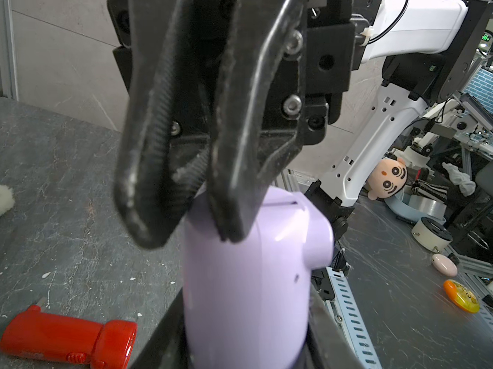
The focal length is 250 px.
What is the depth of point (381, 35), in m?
0.27
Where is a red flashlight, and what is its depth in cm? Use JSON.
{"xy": [42, 336], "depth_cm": 25.0}
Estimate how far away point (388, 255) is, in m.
0.63
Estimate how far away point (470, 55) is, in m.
0.33
